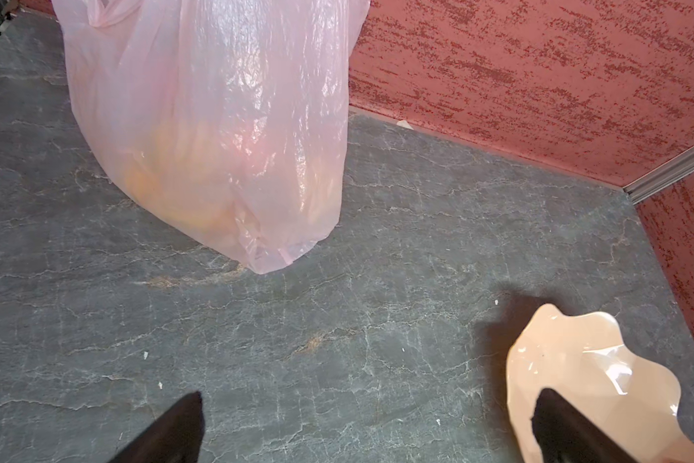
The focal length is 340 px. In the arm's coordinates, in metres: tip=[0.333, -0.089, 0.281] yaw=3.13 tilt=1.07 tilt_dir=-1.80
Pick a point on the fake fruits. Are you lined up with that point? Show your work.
Fake fruits: at (185, 182)
Where the gripper would land if lowered straight down: (258, 436)
Error right in the image: about -0.100 m
Error up in the image: about 0.172 m
Image right, in the arm's axes = (cos(yaw), sin(yaw)) = (cos(3.13), sin(3.13)) = (-1.000, 0.012)
Image up, in the arm's axes = (-sin(yaw), cos(yaw)) = (-0.012, -1.000)
Move = error right * image right + error up * image up = -0.100 * (-1.000, 0.012) + 0.172 * (-0.012, -1.000) = (0.098, -0.173) m
Target = tip + move = (0.333, -0.089) + (0.098, -0.173) = (0.431, -0.262) m
Length of the move = sqrt(0.098^2 + (-0.173)^2) = 0.199 m
Lined up (within 0.02 m)? 0.199 >= 0.02, so no
